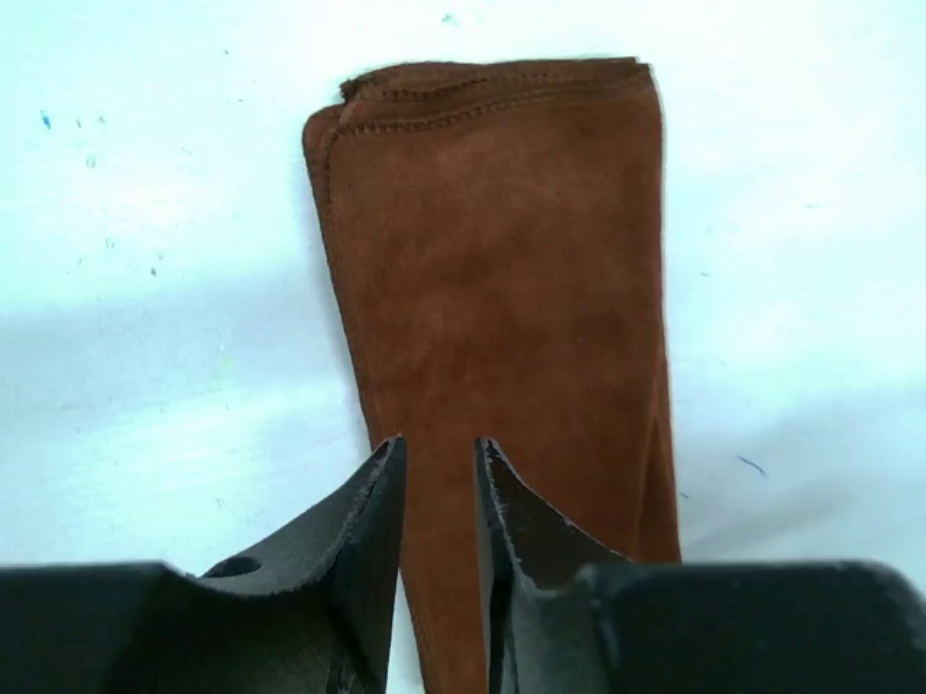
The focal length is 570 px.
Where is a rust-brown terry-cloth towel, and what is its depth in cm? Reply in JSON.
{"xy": [486, 194], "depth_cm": 23.7}
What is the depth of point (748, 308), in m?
0.294
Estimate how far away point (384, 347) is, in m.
0.233
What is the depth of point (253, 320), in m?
0.235
